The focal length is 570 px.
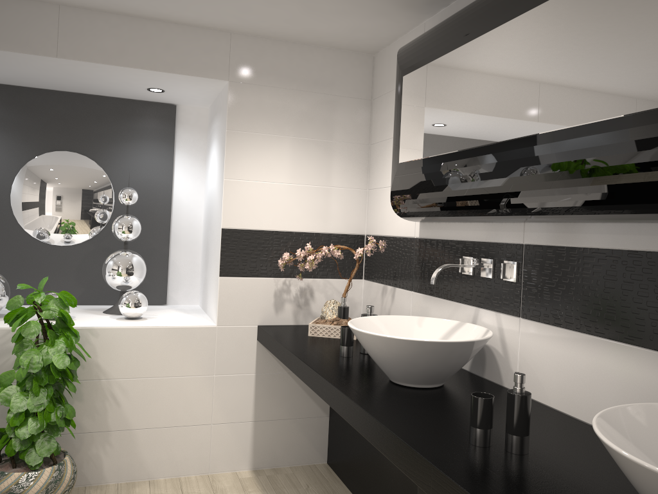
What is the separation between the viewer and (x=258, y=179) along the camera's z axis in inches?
131

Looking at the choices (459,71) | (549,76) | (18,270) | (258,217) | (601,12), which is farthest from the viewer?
(18,270)

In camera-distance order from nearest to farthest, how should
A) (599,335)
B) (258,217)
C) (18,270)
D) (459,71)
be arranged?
(599,335) → (459,71) → (258,217) → (18,270)

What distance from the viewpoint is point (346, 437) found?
10.5ft

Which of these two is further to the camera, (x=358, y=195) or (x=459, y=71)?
(x=358, y=195)

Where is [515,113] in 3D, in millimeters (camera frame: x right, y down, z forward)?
(593, -364, 1810)

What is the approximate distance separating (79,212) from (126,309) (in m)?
0.87

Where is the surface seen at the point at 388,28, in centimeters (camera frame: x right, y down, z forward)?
(32, -108, 309)

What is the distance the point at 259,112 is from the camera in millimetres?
3316

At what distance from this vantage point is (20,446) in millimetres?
2580

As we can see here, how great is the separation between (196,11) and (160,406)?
2.14m

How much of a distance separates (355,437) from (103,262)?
79.2 inches

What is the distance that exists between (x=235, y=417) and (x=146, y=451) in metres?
0.51

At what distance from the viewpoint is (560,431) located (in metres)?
1.72

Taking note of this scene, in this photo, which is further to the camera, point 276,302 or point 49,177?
point 49,177

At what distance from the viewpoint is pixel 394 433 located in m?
1.63

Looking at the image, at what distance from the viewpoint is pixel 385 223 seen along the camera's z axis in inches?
129

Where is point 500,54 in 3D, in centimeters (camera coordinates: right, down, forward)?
(57, -58, 190)

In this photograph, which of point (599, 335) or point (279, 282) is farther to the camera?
point (279, 282)

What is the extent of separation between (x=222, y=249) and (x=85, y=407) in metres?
1.10

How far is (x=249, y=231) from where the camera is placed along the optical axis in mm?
3306

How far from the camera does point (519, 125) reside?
1.79m

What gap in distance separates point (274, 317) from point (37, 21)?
2.02 m
